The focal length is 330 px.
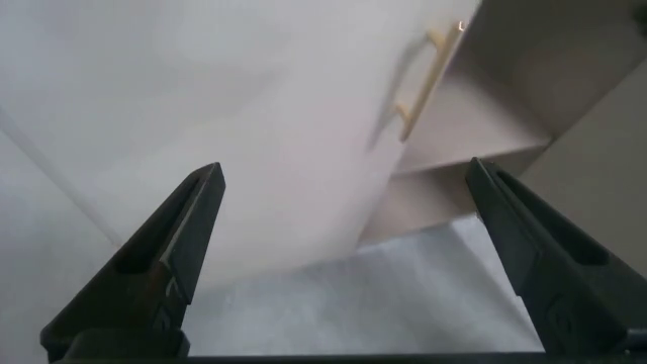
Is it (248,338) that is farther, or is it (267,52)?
(248,338)

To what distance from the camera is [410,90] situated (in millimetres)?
329

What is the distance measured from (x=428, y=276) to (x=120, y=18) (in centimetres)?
86.0

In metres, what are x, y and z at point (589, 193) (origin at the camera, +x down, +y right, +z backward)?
(0.017, 0.491, -0.595)

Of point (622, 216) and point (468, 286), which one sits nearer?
point (622, 216)

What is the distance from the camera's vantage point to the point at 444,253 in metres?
0.911

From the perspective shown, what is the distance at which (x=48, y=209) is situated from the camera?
280 mm

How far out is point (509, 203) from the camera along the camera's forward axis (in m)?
0.097

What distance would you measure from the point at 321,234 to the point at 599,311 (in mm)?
533

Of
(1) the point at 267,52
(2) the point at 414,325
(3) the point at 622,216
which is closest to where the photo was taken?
(1) the point at 267,52

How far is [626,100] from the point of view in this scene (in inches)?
20.00

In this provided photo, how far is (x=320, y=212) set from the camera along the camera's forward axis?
1.682ft

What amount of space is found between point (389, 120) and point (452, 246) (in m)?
0.681

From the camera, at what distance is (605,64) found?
52.3 centimetres

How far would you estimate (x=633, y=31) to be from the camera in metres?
0.482

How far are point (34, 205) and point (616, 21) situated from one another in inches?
30.58

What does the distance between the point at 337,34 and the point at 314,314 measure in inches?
27.06

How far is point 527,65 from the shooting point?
64.9 centimetres

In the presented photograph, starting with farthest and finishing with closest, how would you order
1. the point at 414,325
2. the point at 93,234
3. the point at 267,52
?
the point at 414,325, the point at 93,234, the point at 267,52

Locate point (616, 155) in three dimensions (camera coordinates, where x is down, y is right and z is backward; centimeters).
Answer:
(-4.9, 49.2, -54.2)

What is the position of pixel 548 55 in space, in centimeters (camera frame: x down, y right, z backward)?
(-24.1, 42.1, -60.6)

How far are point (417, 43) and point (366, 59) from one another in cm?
4.7

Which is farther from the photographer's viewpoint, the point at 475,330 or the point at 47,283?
the point at 475,330
